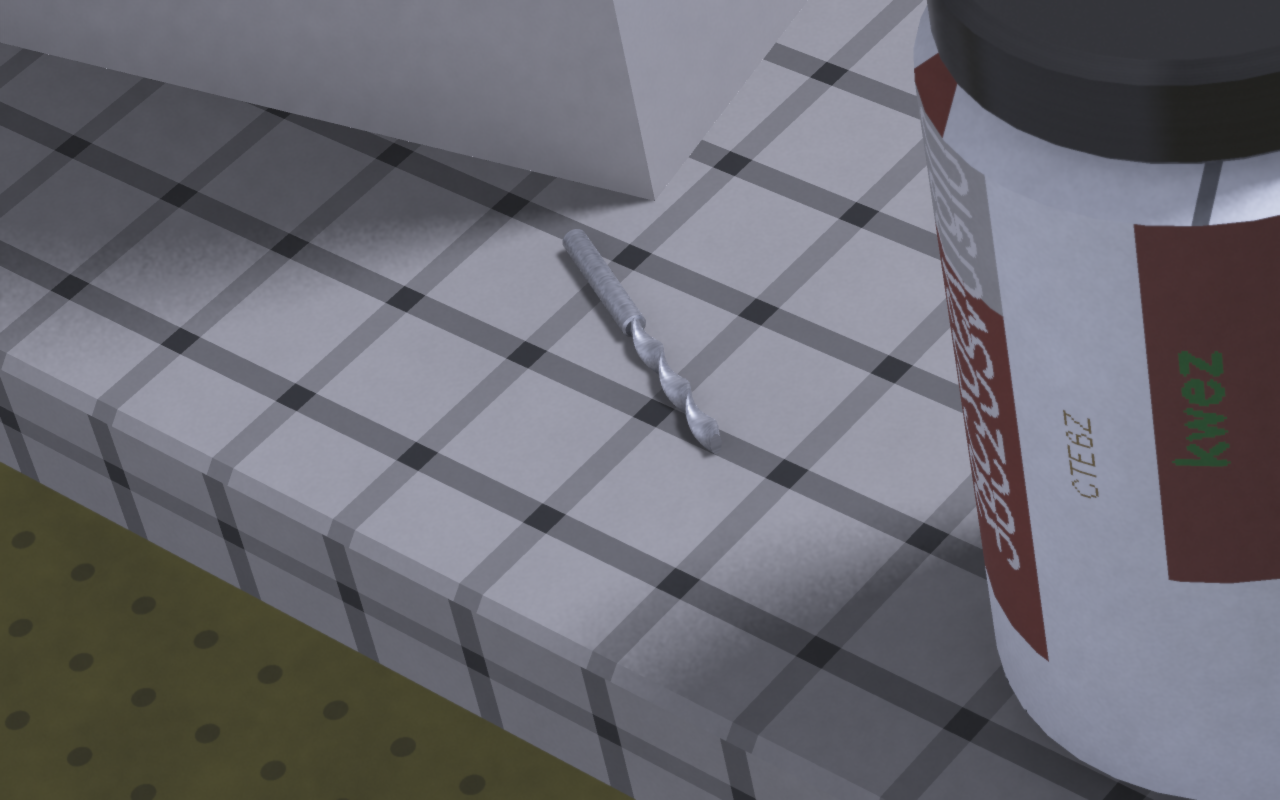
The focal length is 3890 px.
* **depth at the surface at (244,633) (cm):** 184
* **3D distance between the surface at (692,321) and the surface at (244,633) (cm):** 126
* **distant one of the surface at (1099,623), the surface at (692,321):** surface at (692,321)
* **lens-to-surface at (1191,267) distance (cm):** 44
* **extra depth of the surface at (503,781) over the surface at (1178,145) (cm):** 131
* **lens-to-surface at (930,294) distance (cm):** 59
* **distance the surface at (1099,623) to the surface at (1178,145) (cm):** 8
